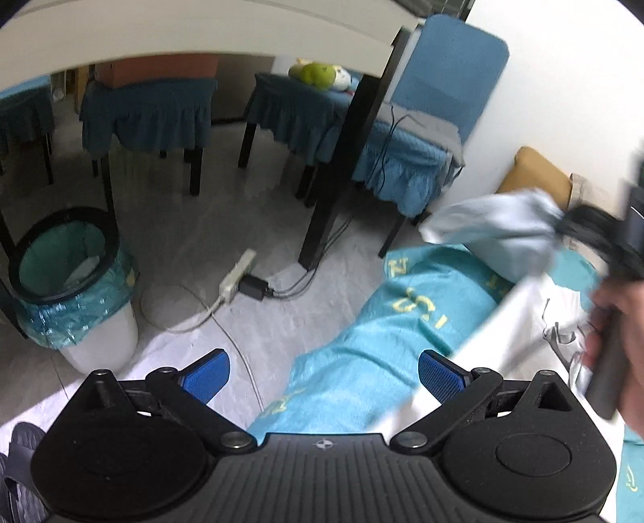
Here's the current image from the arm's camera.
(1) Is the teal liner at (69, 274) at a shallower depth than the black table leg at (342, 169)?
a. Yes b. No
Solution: a.
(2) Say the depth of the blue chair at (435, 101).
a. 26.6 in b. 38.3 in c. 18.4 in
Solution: b.
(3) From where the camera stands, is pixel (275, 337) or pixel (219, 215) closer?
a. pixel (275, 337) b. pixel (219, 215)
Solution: a.
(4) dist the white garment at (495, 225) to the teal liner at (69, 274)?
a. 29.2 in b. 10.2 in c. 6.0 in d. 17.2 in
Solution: a.
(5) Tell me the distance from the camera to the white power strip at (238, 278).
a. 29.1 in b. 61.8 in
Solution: a.
